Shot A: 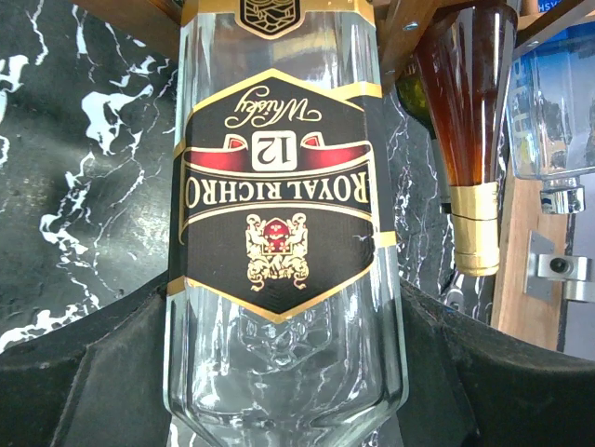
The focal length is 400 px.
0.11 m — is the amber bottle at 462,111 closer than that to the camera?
No
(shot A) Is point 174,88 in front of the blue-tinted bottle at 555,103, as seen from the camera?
Yes
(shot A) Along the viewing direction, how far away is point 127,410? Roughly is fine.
Roughly 0.08 m
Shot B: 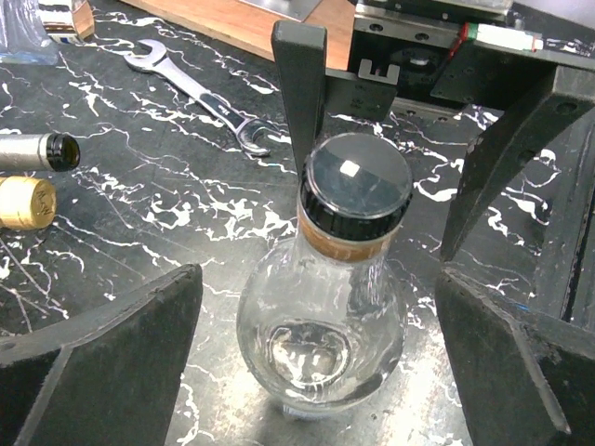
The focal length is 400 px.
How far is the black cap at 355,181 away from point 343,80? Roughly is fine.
Roughly 0.13 m
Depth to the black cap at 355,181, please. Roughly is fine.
Roughly 0.10 m
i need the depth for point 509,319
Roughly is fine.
Roughly 0.09 m
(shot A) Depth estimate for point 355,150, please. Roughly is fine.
Roughly 0.11 m
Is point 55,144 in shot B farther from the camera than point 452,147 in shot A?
Yes
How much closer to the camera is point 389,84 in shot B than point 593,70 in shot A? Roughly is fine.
0.13 m
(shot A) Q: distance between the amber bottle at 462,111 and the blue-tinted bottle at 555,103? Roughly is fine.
Roughly 0.15 m
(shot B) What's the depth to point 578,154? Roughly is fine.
Roughly 0.43 m
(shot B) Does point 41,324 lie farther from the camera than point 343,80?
Yes
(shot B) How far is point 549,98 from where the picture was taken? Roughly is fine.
Roughly 0.16 m
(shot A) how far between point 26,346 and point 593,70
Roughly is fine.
Roughly 0.43 m
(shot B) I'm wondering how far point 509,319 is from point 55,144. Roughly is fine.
Roughly 0.32 m
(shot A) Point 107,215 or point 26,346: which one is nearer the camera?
Point 26,346
